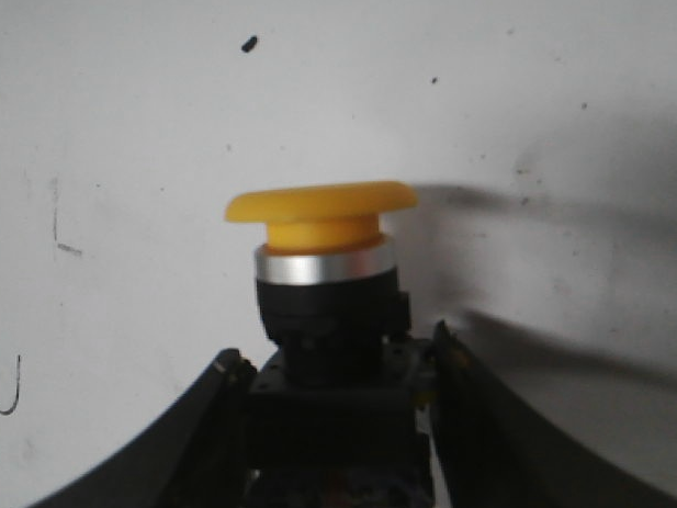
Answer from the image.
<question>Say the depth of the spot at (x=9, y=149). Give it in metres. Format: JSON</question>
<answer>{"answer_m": 0.237}</answer>
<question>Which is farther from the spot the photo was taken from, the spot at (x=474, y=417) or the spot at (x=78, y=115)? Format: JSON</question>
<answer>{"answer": "spot at (x=78, y=115)"}</answer>
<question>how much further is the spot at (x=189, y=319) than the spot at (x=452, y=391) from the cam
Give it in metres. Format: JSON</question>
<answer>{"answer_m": 0.093}</answer>
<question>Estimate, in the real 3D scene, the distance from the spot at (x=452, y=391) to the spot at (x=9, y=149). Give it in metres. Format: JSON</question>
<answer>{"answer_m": 0.229}</answer>
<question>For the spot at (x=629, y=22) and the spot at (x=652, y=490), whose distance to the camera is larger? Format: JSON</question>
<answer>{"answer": "spot at (x=629, y=22)"}</answer>
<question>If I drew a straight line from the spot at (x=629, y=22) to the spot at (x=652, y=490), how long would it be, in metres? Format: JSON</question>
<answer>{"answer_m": 0.089}</answer>
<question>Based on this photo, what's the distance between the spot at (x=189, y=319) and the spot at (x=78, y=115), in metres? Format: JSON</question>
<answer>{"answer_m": 0.094}</answer>
